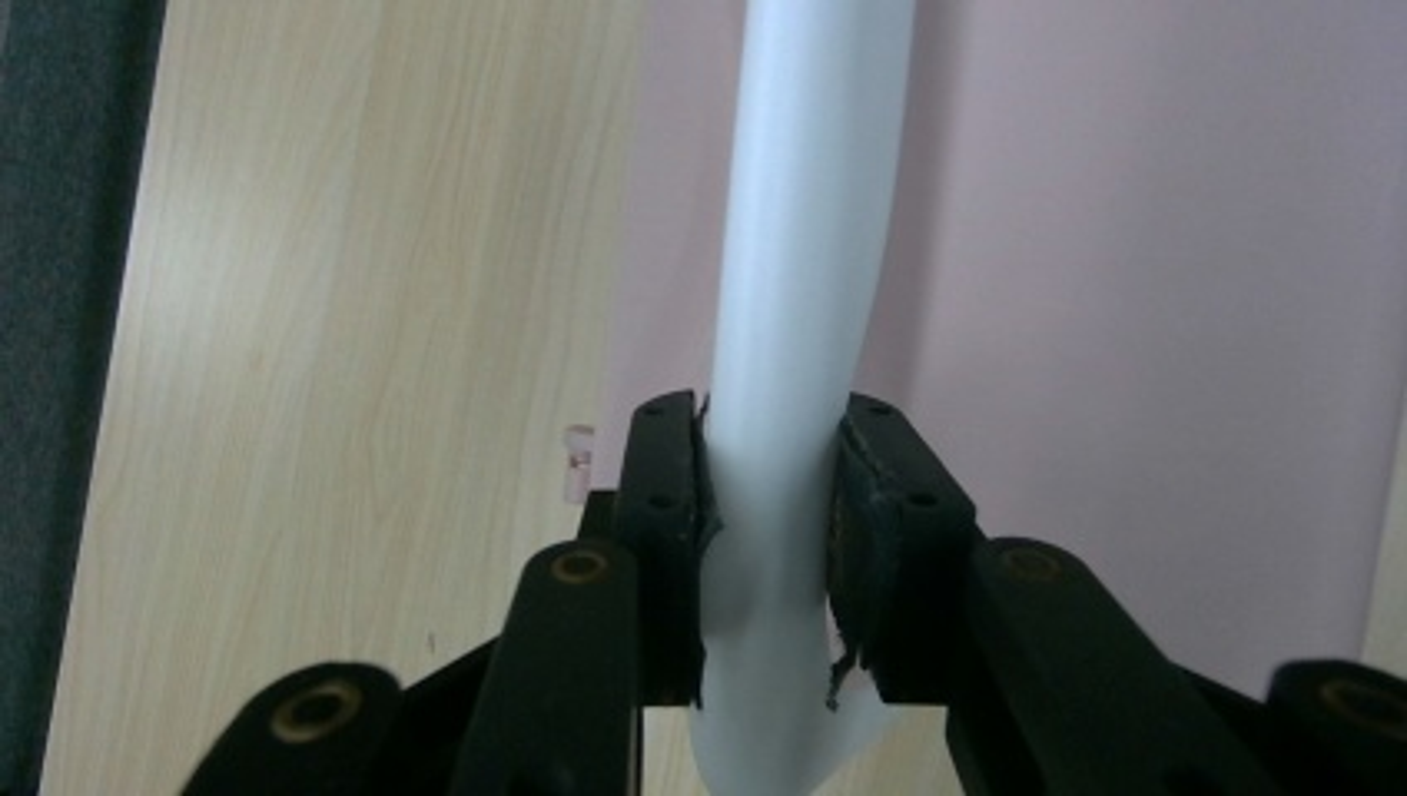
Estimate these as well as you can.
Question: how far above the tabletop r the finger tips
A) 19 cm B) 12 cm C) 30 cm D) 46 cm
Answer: A

